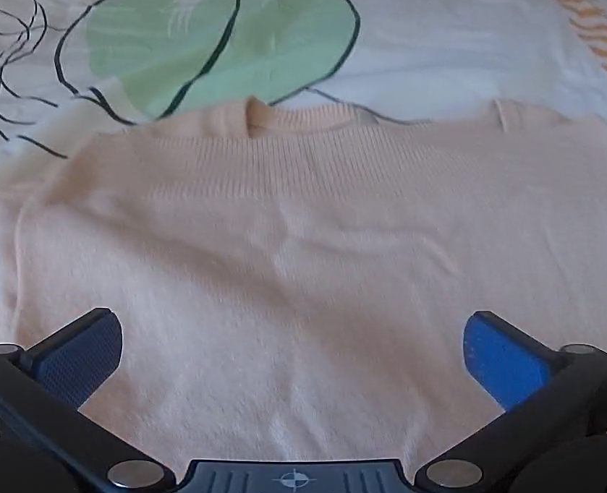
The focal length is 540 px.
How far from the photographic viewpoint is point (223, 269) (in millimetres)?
234

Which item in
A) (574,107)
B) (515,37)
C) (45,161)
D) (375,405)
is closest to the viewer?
(375,405)

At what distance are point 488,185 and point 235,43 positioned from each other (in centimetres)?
20.4

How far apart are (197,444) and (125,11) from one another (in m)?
0.359

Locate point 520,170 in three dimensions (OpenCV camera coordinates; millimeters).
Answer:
(130, -44, 302)

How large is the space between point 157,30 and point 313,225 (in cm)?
23.8

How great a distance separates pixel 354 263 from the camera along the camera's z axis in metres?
0.245

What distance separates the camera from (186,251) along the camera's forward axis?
23.9 cm

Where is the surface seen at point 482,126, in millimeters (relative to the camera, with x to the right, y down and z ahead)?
(118, -77, 333)

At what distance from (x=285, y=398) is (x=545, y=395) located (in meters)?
0.136

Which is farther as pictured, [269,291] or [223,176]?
[223,176]

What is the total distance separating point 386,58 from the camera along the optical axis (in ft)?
1.220

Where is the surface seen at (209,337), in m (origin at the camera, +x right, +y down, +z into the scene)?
(-0.038, 0.037, 0.215)

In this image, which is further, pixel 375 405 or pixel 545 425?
pixel 375 405

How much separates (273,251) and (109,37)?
0.812 ft

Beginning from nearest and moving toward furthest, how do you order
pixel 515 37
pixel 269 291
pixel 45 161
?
pixel 269 291, pixel 45 161, pixel 515 37

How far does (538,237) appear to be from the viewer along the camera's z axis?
0.267 m

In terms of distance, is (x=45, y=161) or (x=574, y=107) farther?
(x=574, y=107)

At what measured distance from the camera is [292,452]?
19.0 cm

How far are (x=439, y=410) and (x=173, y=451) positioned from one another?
0.341ft

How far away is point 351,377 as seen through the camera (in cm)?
21.2

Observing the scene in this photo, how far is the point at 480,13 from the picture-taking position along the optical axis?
462 millimetres

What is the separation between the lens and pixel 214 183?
272mm
